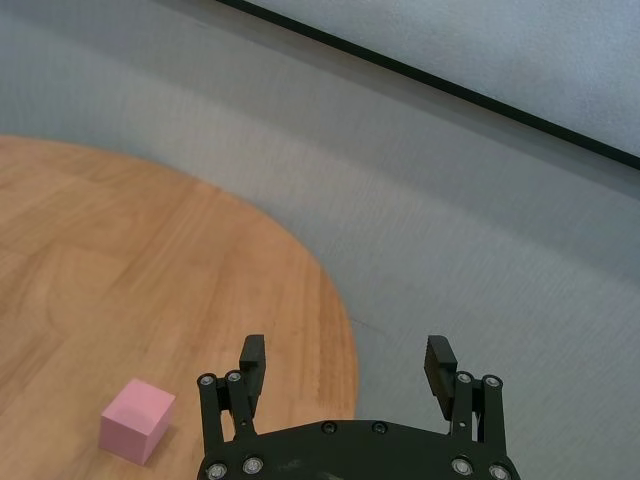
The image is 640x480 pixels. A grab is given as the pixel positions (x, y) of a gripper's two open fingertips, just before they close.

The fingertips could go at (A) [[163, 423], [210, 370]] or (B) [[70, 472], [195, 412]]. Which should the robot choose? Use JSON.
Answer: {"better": "B", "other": "finger_hits_object"}

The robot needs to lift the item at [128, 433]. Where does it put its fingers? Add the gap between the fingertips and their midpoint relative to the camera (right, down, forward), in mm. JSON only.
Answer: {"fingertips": [[98, 412], [175, 447]], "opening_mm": 54, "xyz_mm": [-114, 116, 243]}

